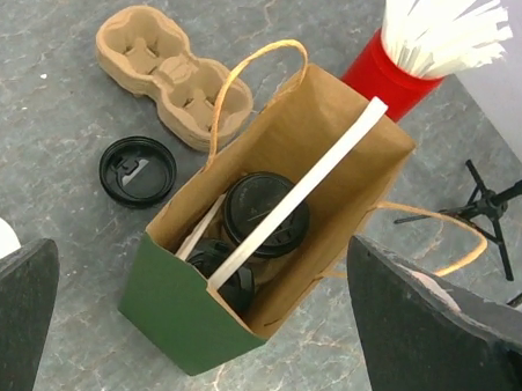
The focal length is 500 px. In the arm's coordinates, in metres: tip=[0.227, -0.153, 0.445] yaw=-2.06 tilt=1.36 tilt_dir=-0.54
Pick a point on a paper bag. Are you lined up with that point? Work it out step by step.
Paper bag: at (179, 312)
Spot straight below the gripper: (111, 386)
Offset right in the picture ≈ 0.041 m
Offset up in the picture ≈ 0.041 m
Picture right, in the arm's axes = (cos(yaw), sin(yaw)) = (cos(-2.06), sin(-2.06)) = (-0.470, -0.883)
Picture up, in the arm's axes = (-sin(yaw), cos(yaw)) = (0.883, -0.470)
Move = offset right × picture right + offset up × picture up = 0.041 × (-0.470, -0.883) + 0.041 × (0.883, -0.470) = (0.017, -0.055) m
New position = tip + move = (0.227, -0.153) + (0.017, -0.055) = (0.244, -0.208) m
Distance to move = √(0.017² + (-0.055)²) = 0.058 m
Lined up (within 0.02 m)? 0.058 ≥ 0.02, so no
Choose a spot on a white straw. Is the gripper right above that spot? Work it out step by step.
White straw: at (374, 110)
Spot straight below the gripper: (111, 386)
Offset right in the picture ≈ 0.183 m
Offset up in the picture ≈ 0.189 m
Picture right, in the arm's axes = (cos(yaw), sin(yaw)) = (cos(-2.06), sin(-2.06)) = (-0.470, -0.883)
Picture up, in the arm's axes = (-sin(yaw), cos(yaw)) = (0.883, -0.470)
Move = offset right × picture right + offset up × picture up = 0.183 × (-0.470, -0.883) + 0.189 × (0.883, -0.470) = (0.081, -0.250) m
New position = tip + move = (0.227, -0.153) + (0.081, -0.250) = (0.308, -0.403) m
Distance to move = √(0.081² + (-0.250)²) = 0.263 m
Lined up (within 0.02 m)? 0.263 ≥ 0.02, so no
